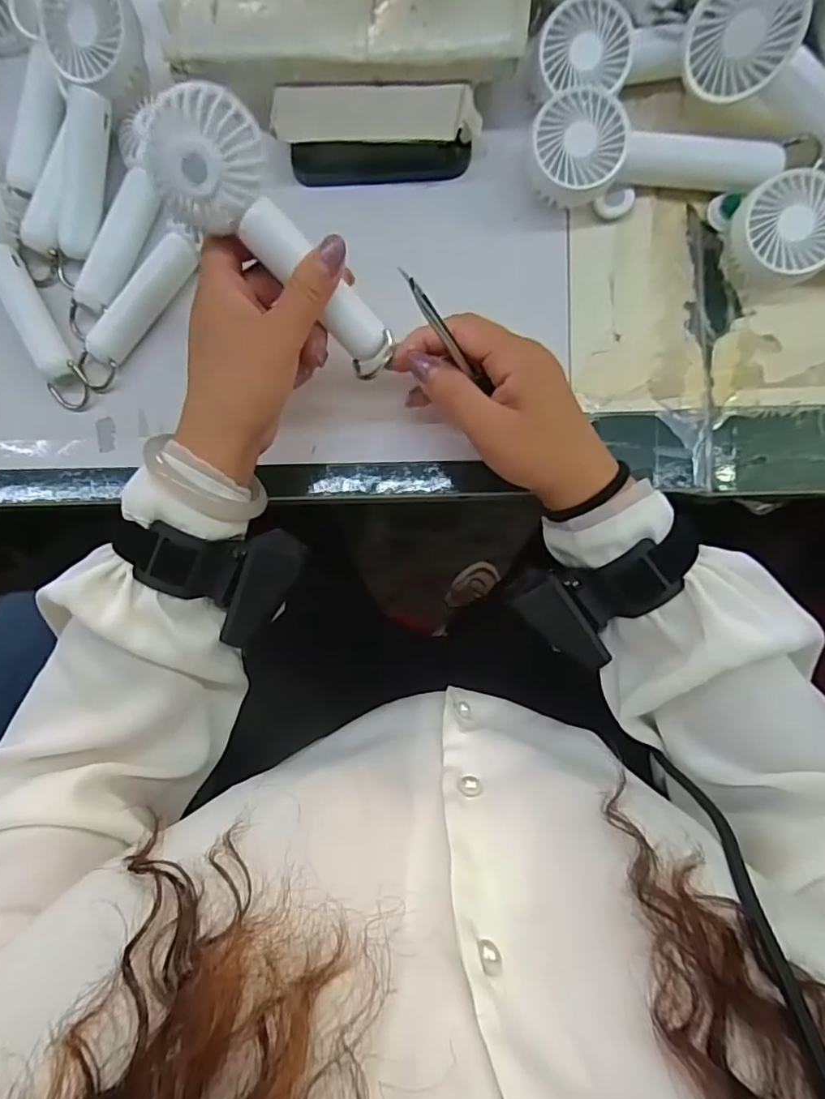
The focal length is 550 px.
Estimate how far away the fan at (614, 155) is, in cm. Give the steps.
Opposite edges: (529, 171), (782, 147)
Actual span ~ 15.3 cm
Span in pixels = sqrt((782 - 529)**2 + (171 - 147)**2) = 254 px
Distance = focal length * actual span / span in pixels = 550 * 15.3 / 254 = 33.1 cm
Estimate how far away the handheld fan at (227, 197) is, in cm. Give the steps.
Opposite edges: (176, 83), (362, 378)
Actual span ~ 17.8 cm
Span in pixels = sqrt((362 - 176)**2 + (378 - 83)**2) = 349 px
Distance = focal length * actual span / span in pixels = 550 * 17.8 / 349 = 28.1 cm
